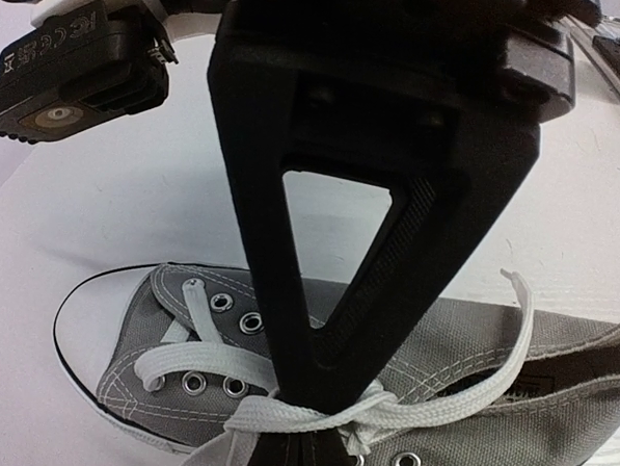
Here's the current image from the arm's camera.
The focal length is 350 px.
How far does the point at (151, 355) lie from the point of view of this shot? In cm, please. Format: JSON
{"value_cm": 10.3}

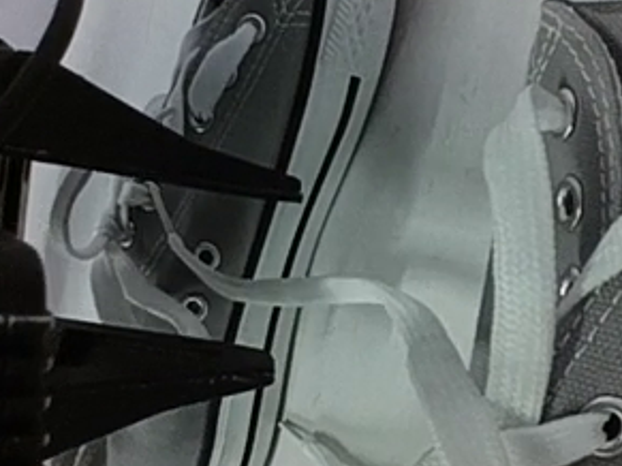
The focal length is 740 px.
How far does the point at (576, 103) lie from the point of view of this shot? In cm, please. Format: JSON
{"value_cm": 12.0}

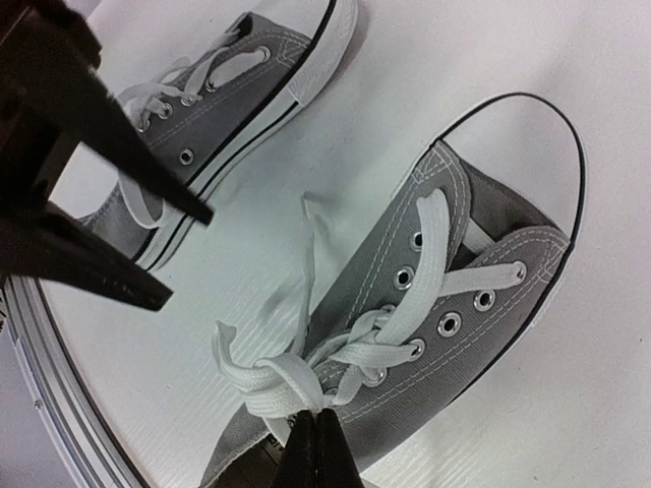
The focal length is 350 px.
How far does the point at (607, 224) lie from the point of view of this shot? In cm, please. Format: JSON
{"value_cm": 14.0}

